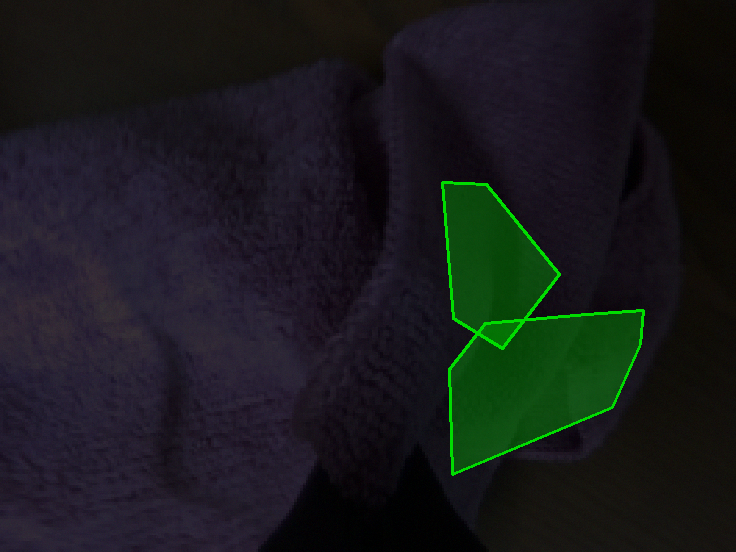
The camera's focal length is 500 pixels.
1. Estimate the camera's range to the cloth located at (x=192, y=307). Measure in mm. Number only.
134
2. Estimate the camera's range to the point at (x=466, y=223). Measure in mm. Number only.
123
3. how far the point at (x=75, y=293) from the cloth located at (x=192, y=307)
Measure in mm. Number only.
35
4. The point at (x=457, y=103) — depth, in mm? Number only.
127
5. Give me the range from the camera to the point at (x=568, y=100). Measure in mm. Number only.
125
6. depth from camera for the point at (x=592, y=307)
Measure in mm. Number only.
146
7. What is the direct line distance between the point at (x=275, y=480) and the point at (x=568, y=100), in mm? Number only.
131
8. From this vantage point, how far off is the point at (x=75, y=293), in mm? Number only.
138
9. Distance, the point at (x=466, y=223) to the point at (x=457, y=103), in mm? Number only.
31
